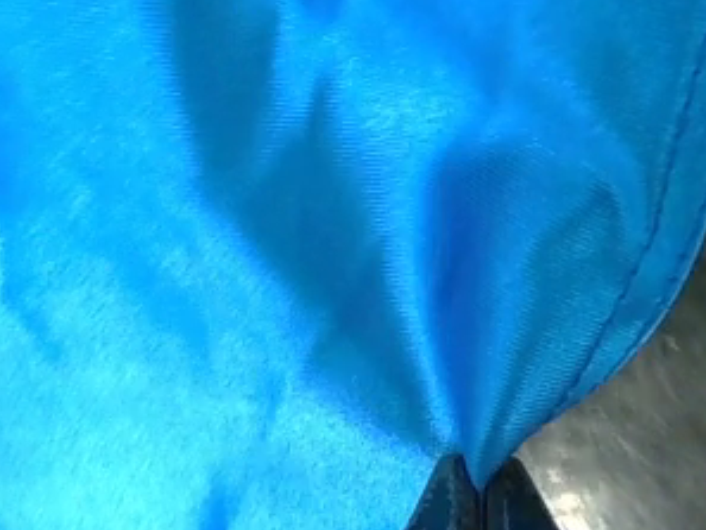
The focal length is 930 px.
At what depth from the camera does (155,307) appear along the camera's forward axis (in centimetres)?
14.6

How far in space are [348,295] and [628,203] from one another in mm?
42

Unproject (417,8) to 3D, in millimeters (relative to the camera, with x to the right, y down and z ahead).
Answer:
(8, -32, 119)

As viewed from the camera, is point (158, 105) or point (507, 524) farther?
point (158, 105)

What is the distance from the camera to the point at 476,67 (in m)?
0.12

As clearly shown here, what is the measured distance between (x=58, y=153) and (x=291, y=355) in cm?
4.3

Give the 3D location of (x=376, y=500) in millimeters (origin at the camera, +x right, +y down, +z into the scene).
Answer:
(4, 39, 153)

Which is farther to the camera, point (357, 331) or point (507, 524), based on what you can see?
point (357, 331)

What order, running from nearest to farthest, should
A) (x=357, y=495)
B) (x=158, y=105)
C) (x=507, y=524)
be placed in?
(x=507, y=524) < (x=158, y=105) < (x=357, y=495)

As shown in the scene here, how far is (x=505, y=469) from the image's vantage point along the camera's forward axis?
0.13m

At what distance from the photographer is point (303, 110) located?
0.13 meters

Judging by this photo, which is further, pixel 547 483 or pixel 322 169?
pixel 547 483

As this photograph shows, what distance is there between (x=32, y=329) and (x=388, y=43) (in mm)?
72

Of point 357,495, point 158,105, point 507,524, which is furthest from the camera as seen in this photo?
point 357,495

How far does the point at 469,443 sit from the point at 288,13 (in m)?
0.07

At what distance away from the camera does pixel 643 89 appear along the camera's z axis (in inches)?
4.67

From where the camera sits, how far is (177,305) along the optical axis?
145mm

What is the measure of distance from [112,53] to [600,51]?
0.206 ft

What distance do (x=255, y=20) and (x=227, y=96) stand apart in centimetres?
1.1

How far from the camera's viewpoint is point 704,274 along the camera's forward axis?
132mm

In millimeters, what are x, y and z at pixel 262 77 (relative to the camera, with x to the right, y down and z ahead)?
(-11, -24, 127)

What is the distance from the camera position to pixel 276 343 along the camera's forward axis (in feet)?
0.47

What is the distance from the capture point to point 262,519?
6.28 inches
